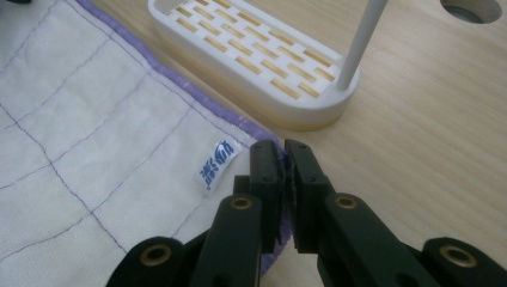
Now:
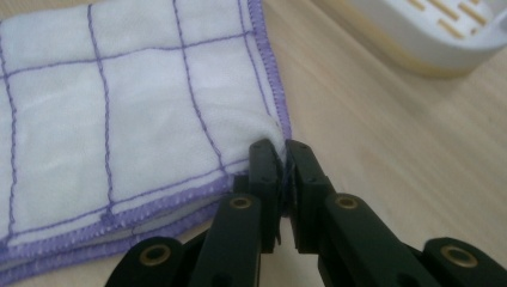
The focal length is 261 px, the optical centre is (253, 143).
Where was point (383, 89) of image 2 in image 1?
hidden
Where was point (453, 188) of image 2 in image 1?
hidden
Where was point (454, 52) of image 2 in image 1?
[303, 111]
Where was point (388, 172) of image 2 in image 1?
hidden
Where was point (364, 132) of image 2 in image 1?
hidden
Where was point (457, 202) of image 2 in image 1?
hidden
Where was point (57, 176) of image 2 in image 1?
out of view
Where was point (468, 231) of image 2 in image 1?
hidden
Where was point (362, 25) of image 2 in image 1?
[239, 94]
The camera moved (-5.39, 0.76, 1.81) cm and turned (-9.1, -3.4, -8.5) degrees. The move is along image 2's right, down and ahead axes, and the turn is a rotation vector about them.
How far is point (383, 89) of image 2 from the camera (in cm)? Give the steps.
Match in image 1: hidden, so can't triangulate
Depth ~ 14.2 cm
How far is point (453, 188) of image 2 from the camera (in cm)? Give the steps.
Match in image 1: hidden, so can't triangulate
Depth ~ 12.5 cm
